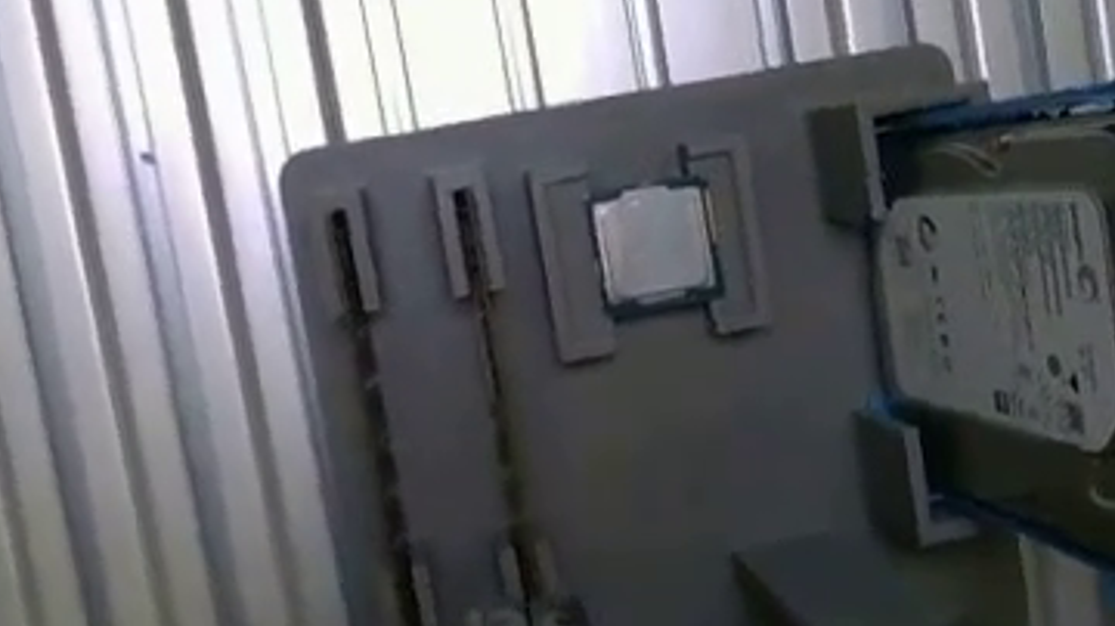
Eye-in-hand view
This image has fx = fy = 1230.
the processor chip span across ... 3.3 cm.
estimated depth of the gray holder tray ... 37.6 cm.
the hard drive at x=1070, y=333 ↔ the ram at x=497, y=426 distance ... 16.0 cm.
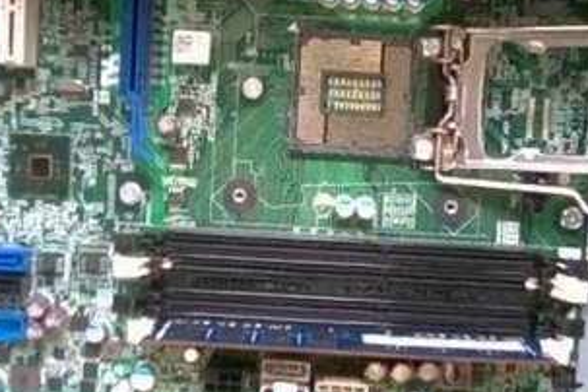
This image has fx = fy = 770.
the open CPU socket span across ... 4.1 cm.
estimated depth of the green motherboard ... 27.1 cm.
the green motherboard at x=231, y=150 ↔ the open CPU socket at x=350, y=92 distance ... 4.6 cm.
